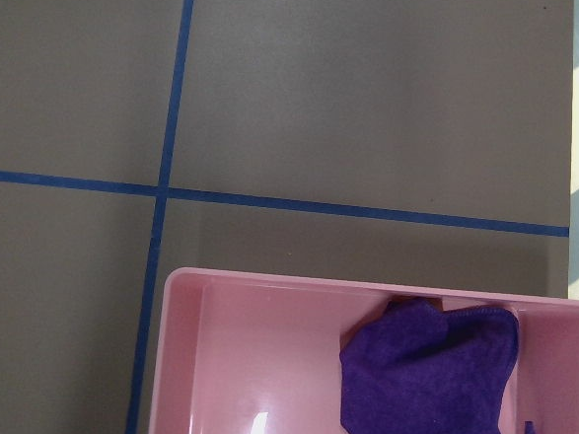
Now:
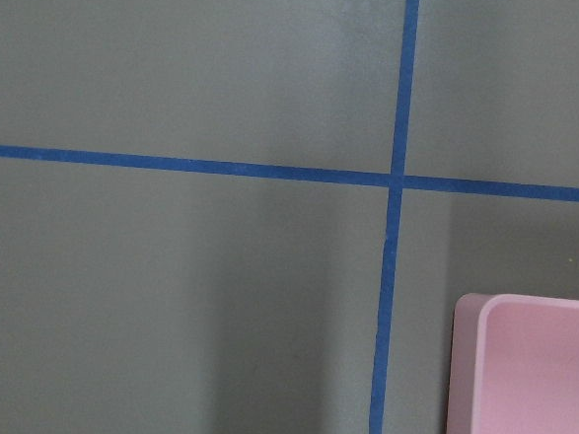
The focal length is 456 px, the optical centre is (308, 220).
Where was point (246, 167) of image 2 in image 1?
[39, 178]
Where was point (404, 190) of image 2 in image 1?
[167, 199]
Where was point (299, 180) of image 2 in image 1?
[83, 189]
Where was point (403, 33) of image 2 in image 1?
[173, 79]
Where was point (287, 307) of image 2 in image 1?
[67, 292]
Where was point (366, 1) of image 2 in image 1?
[145, 53]
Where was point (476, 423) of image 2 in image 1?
[160, 359]
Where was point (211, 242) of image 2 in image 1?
[5, 239]
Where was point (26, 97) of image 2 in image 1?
out of view
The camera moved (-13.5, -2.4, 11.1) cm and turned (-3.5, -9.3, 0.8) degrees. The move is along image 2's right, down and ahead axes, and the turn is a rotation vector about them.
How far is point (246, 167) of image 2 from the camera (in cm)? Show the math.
Same point in image 1: (39, 178)
Lens distortion: small
Without the rotation = (39, 178) rotated by (3.5, 9.3, -0.8) degrees = (129, 157)
Shift in x = 129 - 246 = -117 px
Pixels from centre = 129 - 308 = -179 px
Depth = (focal length × move right - pixels from centre × move ahead) / shift = (456 × (-13.5) - (-179) × 11.1) / (-117) = (-6156 - (-1986.9)) / (-117) = -4169.1 / (-117) = 35.6 cm
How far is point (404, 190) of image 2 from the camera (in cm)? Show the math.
Same point in image 1: (167, 199)
Lens distortion: small
Without the rotation = (167, 199) rotated by (3.5, 9.3, -0.8) degrees = (244, 174)
Shift in x = 244 - 404 = -160 px
Pixels from centre = 244 - 308 = -64 px
Depth = (focal length × move right - pixels from centre × move ahead) / shift = (456 × (-13.5) - (-64) × 11.1) / (-160) = (-6156 - (-710.4)) / (-160) = -5445.6 / (-160) = 34.0 cm
